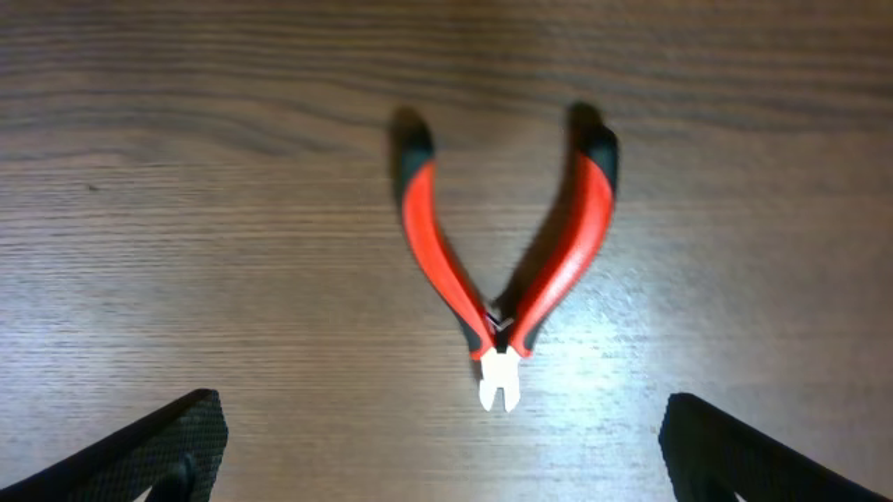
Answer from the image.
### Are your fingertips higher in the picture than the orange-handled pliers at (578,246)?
No.

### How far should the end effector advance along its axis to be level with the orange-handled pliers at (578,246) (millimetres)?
61 mm from the fingertips.

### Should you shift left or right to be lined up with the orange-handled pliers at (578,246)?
That's right.

